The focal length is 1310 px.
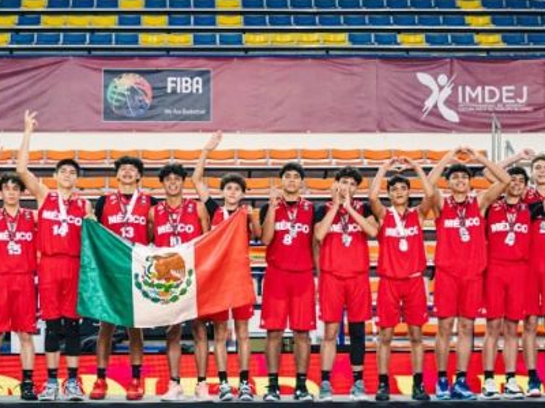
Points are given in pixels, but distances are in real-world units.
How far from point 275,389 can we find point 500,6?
1552cm

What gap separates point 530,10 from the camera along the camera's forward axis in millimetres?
23910

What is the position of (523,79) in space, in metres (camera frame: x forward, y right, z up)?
(19.59, 3.63, 1.80)

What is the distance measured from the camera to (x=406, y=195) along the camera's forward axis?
10.5 meters

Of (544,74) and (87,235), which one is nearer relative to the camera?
(87,235)

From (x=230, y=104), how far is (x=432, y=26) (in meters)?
5.39

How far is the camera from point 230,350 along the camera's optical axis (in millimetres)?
13434

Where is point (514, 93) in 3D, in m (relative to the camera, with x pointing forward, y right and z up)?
(19.57, 3.50, 1.60)

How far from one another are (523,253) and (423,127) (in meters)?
9.00

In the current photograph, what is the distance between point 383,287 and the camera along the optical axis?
1034cm

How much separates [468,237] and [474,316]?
0.64 meters

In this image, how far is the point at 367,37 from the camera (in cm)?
2232

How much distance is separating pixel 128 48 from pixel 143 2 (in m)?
3.05

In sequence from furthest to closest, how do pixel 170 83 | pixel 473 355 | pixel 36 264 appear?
pixel 170 83 → pixel 473 355 → pixel 36 264

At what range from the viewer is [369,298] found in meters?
10.4

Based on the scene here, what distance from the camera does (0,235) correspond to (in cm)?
998

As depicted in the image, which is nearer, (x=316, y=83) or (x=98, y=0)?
(x=316, y=83)

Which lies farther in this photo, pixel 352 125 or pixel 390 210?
pixel 352 125

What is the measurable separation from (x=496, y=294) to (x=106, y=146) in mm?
9683

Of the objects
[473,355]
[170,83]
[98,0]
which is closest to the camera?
[473,355]

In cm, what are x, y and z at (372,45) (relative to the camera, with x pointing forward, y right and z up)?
(2189, 163, 259)

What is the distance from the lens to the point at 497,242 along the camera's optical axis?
10.6 meters

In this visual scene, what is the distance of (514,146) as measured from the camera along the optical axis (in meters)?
19.5
